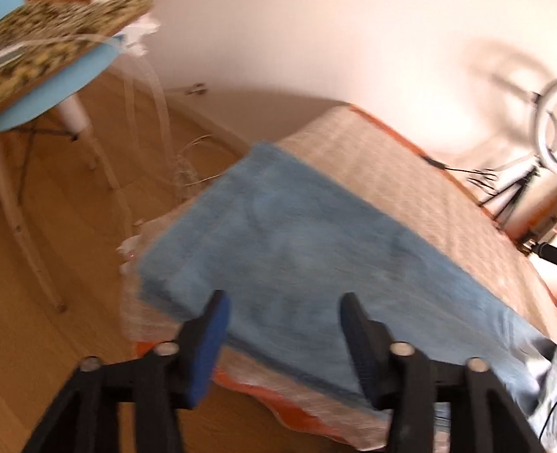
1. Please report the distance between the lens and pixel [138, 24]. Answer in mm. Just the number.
314
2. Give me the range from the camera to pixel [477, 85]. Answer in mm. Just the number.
463
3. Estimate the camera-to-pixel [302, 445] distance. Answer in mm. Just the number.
427
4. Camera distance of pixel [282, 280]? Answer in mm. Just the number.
209
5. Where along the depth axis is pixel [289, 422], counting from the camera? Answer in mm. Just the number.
393
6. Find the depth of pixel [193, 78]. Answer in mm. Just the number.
830
